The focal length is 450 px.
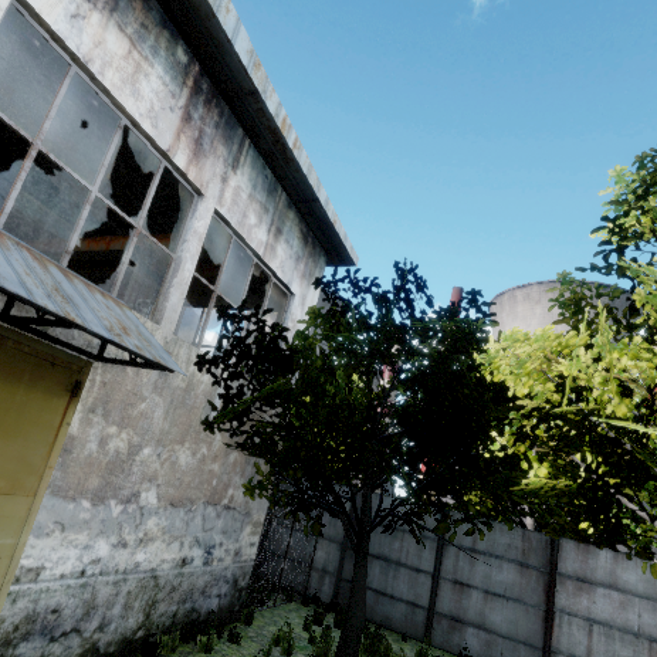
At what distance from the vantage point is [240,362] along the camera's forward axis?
6951 mm

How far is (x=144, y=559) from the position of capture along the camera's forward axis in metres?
7.41

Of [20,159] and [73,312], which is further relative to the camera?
[20,159]

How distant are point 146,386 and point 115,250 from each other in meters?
6.36

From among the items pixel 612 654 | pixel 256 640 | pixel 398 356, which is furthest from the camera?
pixel 612 654

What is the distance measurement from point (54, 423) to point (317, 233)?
8.50m

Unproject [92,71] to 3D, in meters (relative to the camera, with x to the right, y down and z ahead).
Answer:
(-3.23, -3.48, 6.14)

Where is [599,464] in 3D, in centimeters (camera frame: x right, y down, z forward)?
(349, 179, 613)

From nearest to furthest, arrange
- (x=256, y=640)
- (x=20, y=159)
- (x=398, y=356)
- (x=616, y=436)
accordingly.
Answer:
(x=616, y=436), (x=398, y=356), (x=256, y=640), (x=20, y=159)

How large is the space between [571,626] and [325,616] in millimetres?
6311

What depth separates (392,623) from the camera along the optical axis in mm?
13134

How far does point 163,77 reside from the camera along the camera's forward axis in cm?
732

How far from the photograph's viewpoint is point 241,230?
31.2 ft

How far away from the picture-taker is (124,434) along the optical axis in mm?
6895

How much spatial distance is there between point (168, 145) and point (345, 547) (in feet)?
41.4

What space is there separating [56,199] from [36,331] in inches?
398

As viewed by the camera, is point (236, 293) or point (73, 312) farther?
point (236, 293)

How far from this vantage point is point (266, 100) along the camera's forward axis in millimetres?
8779

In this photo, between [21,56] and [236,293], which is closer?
[21,56]

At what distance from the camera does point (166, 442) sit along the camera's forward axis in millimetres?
7782

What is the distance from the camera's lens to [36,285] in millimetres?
4290

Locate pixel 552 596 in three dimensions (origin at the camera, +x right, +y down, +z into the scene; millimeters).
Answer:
(5838, 7083, 12097)

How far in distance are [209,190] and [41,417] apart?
4.96 m
